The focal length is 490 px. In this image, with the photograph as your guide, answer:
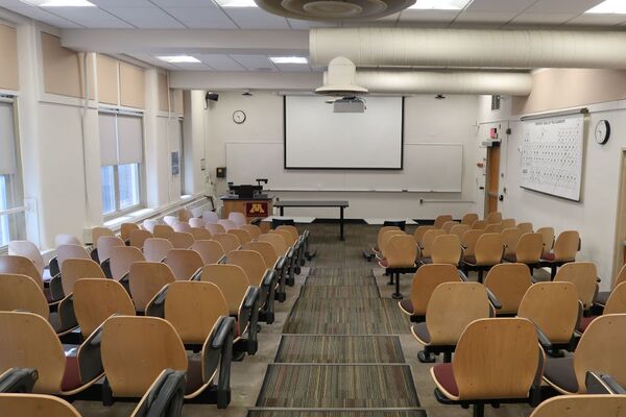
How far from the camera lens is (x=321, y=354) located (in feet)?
13.6

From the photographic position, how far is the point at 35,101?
19.1 feet

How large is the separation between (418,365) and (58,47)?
5836 mm

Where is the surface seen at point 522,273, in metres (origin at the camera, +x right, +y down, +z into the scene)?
(1.70, 0.53, 3.95)

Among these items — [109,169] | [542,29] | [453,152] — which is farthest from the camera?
[453,152]

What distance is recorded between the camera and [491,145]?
1017 cm

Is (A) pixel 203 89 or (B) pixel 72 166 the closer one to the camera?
(B) pixel 72 166

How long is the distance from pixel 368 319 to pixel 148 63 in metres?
6.63

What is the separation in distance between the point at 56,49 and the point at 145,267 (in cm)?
403

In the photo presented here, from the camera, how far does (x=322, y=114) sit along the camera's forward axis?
40.6ft

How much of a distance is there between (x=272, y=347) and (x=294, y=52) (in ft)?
13.1

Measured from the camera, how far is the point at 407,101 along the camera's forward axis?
40.3ft

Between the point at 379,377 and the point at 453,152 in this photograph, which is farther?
the point at 453,152

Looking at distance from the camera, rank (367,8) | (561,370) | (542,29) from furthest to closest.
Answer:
(542,29) > (561,370) > (367,8)

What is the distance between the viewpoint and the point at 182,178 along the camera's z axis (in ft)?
38.1

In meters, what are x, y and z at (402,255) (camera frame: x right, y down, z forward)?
(1.04, 0.55, 5.66)

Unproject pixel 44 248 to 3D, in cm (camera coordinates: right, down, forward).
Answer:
(-336, 50, 608)

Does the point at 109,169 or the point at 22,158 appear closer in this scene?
the point at 22,158

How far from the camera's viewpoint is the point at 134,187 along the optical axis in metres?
9.42

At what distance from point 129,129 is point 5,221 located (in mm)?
3471

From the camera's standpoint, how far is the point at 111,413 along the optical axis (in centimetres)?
311

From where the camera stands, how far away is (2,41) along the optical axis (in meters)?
5.41

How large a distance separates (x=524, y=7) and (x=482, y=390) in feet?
13.4
